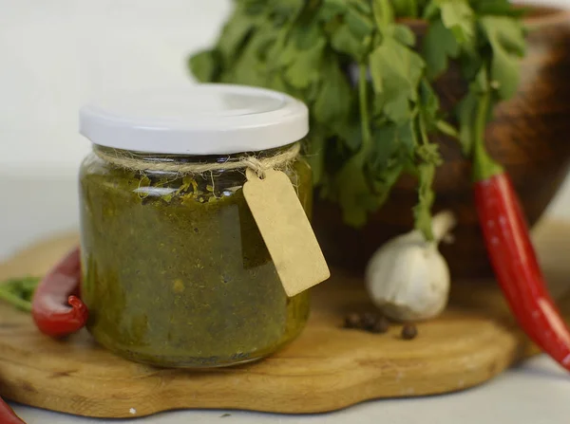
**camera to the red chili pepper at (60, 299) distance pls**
0.486 meters

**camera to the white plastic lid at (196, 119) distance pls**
0.432 meters

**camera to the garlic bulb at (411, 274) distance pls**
0.498 meters

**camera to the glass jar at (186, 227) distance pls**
0.434 meters

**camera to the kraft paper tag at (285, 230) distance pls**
0.437 meters

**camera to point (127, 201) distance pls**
0.438 meters

